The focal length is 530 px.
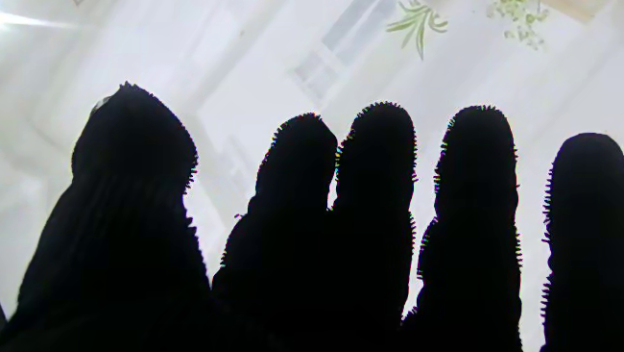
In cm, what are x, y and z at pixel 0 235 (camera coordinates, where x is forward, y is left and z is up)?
(103.9, 58.8, -10.8)

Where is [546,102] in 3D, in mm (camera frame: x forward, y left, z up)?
(440, -203, 64)

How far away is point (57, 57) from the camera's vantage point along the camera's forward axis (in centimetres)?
99.4

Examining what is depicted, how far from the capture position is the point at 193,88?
30.93 inches

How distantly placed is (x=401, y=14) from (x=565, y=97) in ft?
0.691

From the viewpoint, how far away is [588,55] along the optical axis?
0.427 m

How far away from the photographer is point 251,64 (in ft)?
2.359

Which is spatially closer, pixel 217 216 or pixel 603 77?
pixel 603 77

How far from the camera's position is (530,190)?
1.417 ft

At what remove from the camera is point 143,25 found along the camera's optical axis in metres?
0.869

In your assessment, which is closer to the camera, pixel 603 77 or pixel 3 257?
pixel 603 77

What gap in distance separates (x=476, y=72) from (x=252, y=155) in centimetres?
29.5

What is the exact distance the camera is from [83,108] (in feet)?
3.052

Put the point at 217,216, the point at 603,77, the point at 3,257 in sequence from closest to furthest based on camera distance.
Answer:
the point at 603,77 < the point at 217,216 < the point at 3,257

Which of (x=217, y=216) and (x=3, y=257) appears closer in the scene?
(x=217, y=216)

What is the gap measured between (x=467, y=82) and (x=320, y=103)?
0.181 meters

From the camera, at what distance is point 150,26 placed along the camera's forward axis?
860mm

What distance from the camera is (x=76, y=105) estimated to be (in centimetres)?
94.2

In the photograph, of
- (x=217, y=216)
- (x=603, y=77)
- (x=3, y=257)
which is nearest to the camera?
(x=603, y=77)

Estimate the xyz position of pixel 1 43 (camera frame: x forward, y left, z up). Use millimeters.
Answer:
(1105, 645, 277)

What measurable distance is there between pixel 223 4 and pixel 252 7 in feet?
0.193

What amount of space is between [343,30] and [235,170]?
21.8 centimetres

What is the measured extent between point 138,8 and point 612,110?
74.7 centimetres
